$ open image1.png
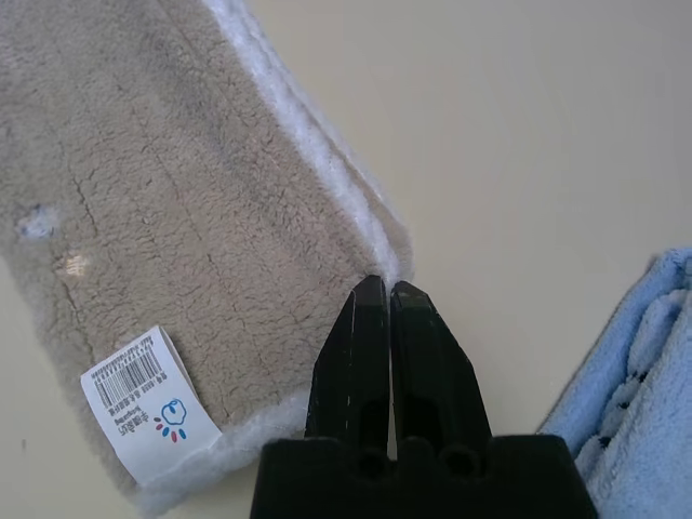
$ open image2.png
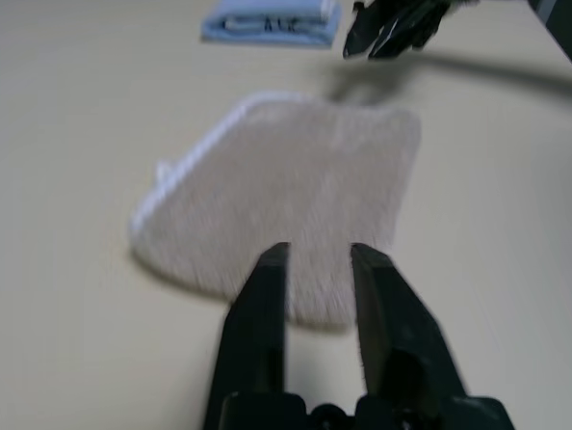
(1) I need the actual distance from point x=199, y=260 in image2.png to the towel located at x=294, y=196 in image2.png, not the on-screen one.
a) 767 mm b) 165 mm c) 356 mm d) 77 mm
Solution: d) 77 mm
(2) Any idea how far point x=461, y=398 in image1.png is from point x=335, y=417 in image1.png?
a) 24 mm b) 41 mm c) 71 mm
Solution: a) 24 mm
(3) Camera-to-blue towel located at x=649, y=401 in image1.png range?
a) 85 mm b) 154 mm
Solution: b) 154 mm
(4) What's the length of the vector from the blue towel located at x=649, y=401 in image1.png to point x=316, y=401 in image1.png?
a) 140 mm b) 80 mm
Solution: a) 140 mm
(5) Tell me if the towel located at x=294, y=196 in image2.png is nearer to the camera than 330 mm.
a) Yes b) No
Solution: a) Yes
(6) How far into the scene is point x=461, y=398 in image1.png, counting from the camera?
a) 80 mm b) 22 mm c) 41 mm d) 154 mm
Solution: a) 80 mm
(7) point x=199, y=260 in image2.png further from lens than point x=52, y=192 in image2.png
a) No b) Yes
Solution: a) No
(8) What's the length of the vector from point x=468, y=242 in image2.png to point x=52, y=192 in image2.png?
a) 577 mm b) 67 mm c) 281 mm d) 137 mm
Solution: c) 281 mm
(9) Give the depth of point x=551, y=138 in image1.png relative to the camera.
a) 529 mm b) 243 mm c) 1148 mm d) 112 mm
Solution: b) 243 mm
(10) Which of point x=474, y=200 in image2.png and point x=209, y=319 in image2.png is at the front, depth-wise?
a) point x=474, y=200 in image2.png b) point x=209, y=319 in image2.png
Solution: b) point x=209, y=319 in image2.png
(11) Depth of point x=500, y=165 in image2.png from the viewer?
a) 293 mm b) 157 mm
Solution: a) 293 mm
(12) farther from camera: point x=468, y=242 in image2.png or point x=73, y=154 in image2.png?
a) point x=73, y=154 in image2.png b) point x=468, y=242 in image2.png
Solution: a) point x=73, y=154 in image2.png
